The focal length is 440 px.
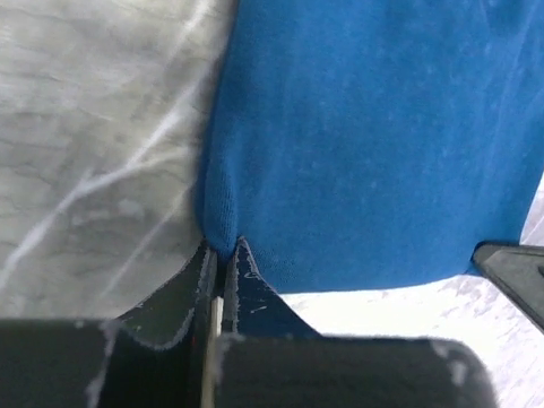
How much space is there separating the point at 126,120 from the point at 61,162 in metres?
0.021

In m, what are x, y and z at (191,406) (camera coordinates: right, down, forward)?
(-0.011, 0.028, 0.061)

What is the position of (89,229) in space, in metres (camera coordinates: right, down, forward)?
(-0.053, 0.008, 0.127)

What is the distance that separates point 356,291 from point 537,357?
39.5cm

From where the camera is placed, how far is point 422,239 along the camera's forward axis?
229mm

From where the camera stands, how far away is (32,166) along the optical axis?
0.361ft

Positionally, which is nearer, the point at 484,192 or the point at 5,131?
the point at 5,131

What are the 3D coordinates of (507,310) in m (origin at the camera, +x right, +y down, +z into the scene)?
(0.195, 0.088, 0.379)

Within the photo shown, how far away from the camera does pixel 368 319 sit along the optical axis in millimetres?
246

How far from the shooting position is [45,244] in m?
0.120

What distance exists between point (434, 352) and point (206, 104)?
0.113 meters

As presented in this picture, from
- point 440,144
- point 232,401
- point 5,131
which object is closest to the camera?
point 232,401

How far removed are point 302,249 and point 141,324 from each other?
0.111 metres

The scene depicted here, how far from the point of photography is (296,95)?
0.495ft

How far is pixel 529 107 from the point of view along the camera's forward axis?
25.0cm

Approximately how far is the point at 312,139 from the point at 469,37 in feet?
0.289

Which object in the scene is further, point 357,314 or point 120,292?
point 357,314

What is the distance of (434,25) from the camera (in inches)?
6.95

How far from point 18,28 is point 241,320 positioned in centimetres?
8.2

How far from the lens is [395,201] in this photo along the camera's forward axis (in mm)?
205

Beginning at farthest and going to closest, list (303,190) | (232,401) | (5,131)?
(303,190) > (5,131) > (232,401)

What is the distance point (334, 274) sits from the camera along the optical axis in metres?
0.199

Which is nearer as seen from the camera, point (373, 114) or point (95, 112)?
point (95, 112)
